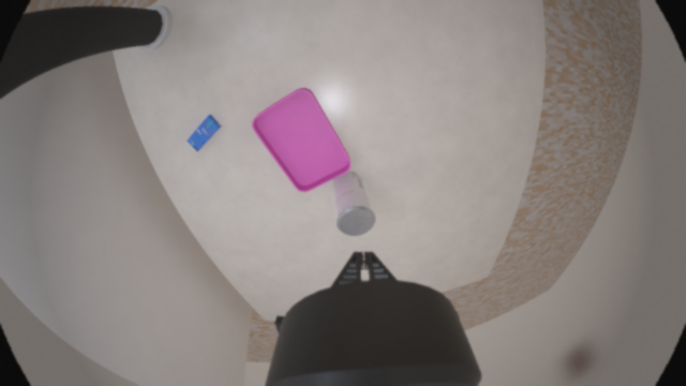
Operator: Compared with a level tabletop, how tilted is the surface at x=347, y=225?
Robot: Approximately 1°
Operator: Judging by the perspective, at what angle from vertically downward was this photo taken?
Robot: Approximately 34°
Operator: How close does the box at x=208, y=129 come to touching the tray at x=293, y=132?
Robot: Approximately 3 in
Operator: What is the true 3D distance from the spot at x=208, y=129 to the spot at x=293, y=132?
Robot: Approximately 6 in
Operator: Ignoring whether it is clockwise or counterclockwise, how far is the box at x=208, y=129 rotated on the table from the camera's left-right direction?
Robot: Approximately 34°
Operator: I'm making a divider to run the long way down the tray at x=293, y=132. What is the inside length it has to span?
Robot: Approximately 7 in
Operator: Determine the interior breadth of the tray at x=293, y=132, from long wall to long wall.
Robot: Approximately 4 in
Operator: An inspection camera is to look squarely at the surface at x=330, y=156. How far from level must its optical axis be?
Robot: Approximately 90°
